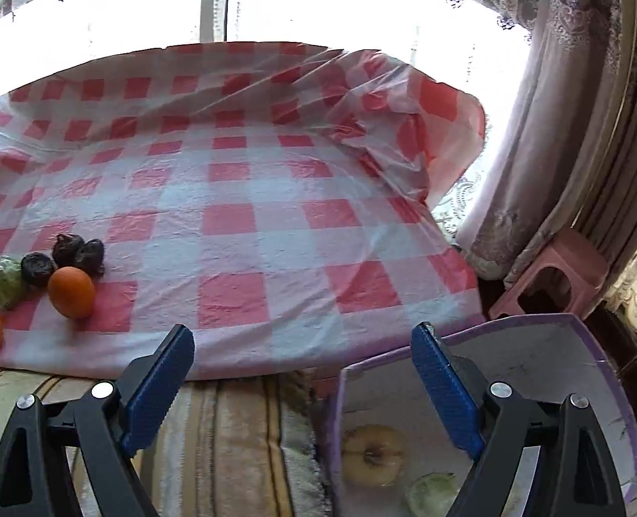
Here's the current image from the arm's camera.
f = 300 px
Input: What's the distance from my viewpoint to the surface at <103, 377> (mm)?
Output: Somewhere near 169 millimeters.
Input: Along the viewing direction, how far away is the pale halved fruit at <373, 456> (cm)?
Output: I'd estimate 22.3 centimeters.
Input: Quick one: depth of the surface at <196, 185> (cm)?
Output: Roughly 36.2 centimeters.
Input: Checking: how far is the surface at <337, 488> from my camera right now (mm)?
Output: Roughly 140 millimeters from the viewpoint.
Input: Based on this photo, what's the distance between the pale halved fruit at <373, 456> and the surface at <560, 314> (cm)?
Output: About 25.2 centimeters apart.
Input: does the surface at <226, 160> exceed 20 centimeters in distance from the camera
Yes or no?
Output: yes
